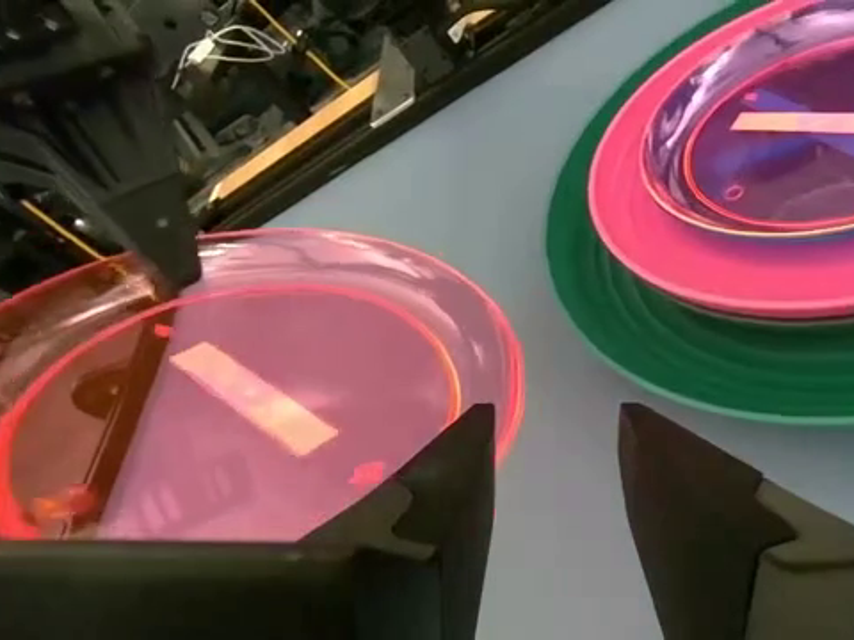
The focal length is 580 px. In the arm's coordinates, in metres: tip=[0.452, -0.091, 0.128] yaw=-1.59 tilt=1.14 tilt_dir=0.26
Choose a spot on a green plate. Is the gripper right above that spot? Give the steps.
Green plate: pixel (781, 363)
Where the gripper would land: (726, 595)
Gap right in the image ~ 0.043 m
Gap up in the image ~ 0.070 m
Image right, in the arm's axes = (cos(yaw), sin(yaw)) = (cos(-1.59), sin(-1.59)) = (-0.019, -1.000)
Image up, in the arm's axes = (-sin(yaw), cos(yaw)) = (1.000, -0.019)
Move = gap right * image right + gap up * image up = 0.043 * (-0.019, -1.000) + 0.070 * (1.000, -0.019) = (0.069, -0.044) m
Target = tip + move = (0.452, -0.091) + (0.069, -0.044) = (0.521, -0.135) m
Length of the move = sqrt(0.069**2 + (-0.044)**2) = 0.082 m
Lined up (within 0.02 m)? 0.082 >= 0.02, so no
